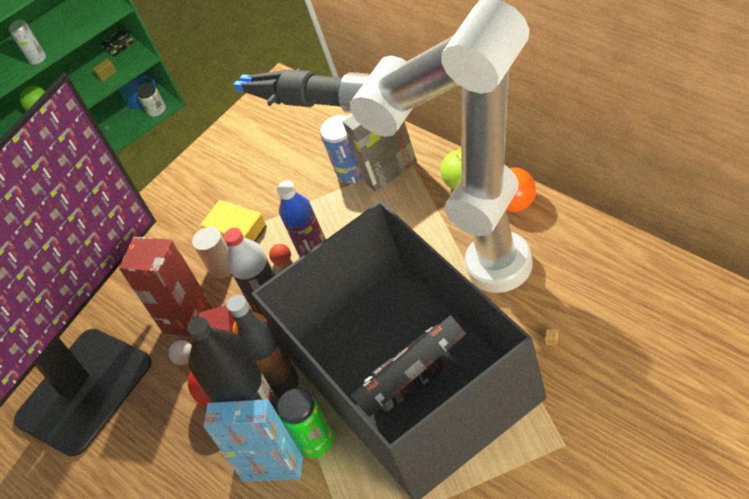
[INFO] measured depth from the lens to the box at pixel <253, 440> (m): 1.71
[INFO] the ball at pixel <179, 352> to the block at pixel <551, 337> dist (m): 0.63
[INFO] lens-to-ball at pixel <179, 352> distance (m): 1.97
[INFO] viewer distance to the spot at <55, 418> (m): 1.98
